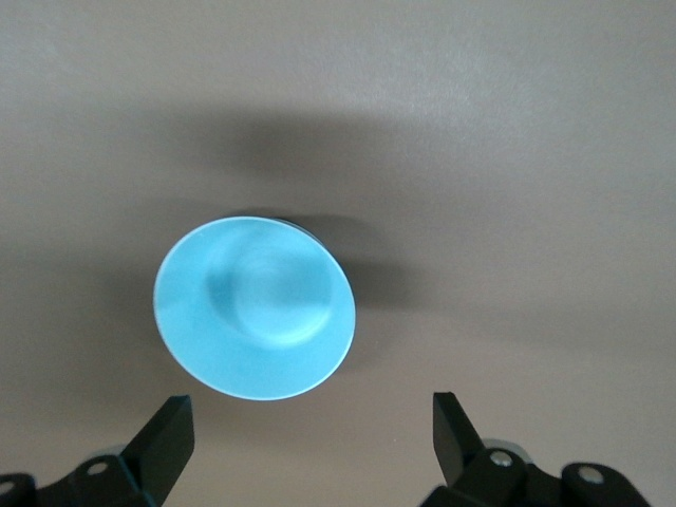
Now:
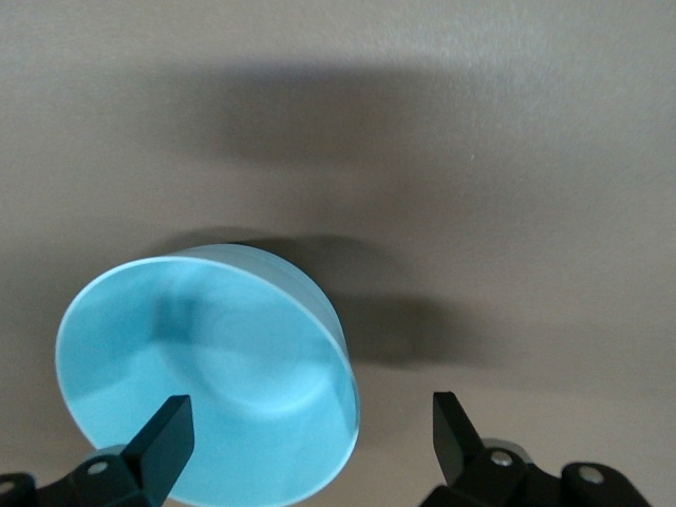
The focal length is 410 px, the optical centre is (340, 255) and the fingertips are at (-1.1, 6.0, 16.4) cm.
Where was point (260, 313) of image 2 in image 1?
[283, 267]
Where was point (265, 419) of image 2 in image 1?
[281, 347]
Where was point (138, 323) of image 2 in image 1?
[198, 274]
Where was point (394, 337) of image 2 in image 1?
[375, 289]
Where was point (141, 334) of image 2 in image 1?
[198, 281]
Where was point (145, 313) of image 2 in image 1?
[203, 266]
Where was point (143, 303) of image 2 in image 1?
[202, 260]
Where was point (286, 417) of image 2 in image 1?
[294, 346]
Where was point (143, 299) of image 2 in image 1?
[202, 257]
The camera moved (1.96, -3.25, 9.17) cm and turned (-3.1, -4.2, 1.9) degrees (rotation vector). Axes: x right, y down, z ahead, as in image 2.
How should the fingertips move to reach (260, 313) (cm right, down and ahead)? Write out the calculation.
Match in image 1: (283, 267)
Lens distortion: small
With the camera's turn undone = (283, 267) rotated by (3.1, 4.2, -1.9) degrees = (313, 246)
Shift in y = 246 - 313 = -67 px
Pixels from centre = 246 - 255 = -9 px
Depth = (focal length · move down - pixels from centre · move ahead) / shift = (410 · (-3.25) - (-9) · 9.17) / (-67) = (-1332.5 - (-82.53)) / (-67) = -1249.97 / (-67) = 18.7 cm
Right of the camera = (x - centre x) · depth / focal length = (260 - 340) · 18.7 / 410 = -3.6 cm
Down from the camera = (y - centre y) · depth / focal length = (313 - 255) · 18.7 / 410 = 2.6 cm
From the fingertips = (right, down, depth) - fingertips = (-3.6, 2.6, 18.7) - (-1.1, 6.0, 16.4) = (-2.5, -3.4, 2.3) cm
If I closed now, would that point be between the fingertips? no
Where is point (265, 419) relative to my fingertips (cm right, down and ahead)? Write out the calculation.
Match in image 1: (281, 347)
Lens distortion: small
With the camera's turn undone = (281, 347) rotated by (3.1, 4.2, -1.9) degrees = (315, 325)
Shift in y = 325 - 419 = -94 px
Pixels from centre = 325 - 255 = 70 px
Depth = (focal length · move down - pixels from centre · move ahead) / shift = (410 · (-3.25) - 70 · 9.17) / (-94) = (-1332.5 - 641.9) / (-94) = -1974.4 / (-94) = 21.0 cm
Right of the camera = (x - centre x) · depth / focal length = (265 - 340) · 21.0 / 410 = -3.8 cm
Down from the camera = (y - centre y) · depth / focal length = (419 - 255) · 21.0 / 410 = 8.4 cm
From the fingertips = (right, down, depth) - fingertips = (-3.8, 8.4, 21.0) - (-1.1, 6.0, 16.4) = (-2.7, 2.4, 4.6) cm
If I closed now, would that point be between the fingertips? no
